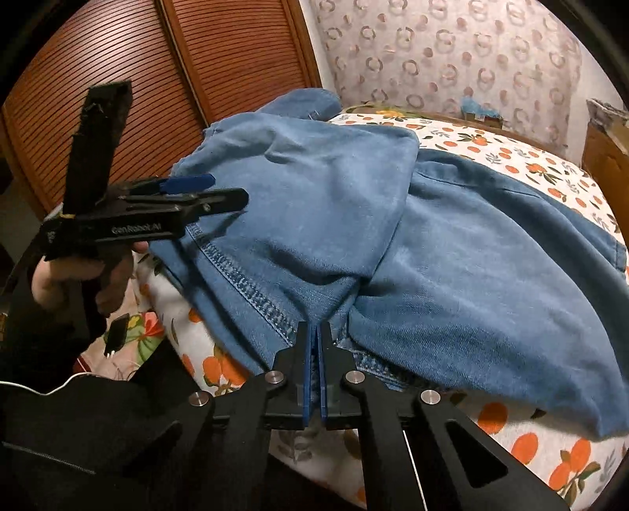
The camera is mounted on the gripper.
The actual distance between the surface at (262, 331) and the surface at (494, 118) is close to 206.6 cm.
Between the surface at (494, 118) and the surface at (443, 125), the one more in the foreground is the surface at (443, 125).
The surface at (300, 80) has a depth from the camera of 108.9 cm.
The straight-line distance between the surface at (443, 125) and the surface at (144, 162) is 86.2 cm.
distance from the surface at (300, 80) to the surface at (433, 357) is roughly 147.5 cm
